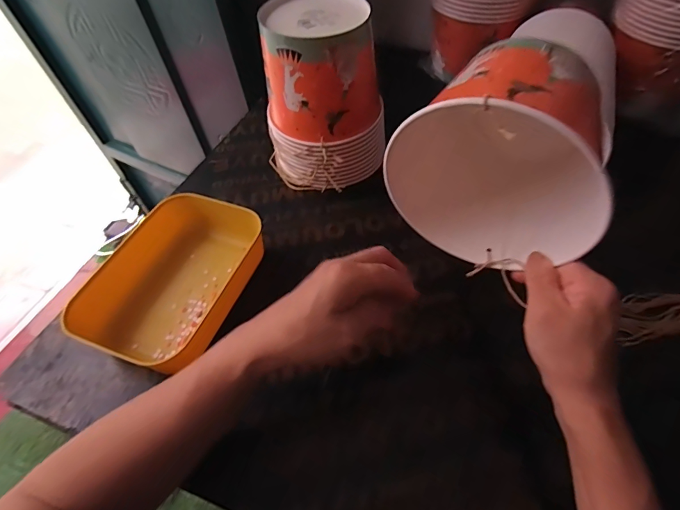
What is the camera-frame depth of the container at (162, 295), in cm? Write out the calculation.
Opposite edges: (216, 198), (117, 357)
Real span across the view: about 20.8 cm
Apparent span = sqrt((216 - 117)^2 + (357 - 198)^2) = 187 px
Focal length: about 390 px
Depth = focal length * real span / apparent span = 390 * 20.8 / 187 = 43.4 cm
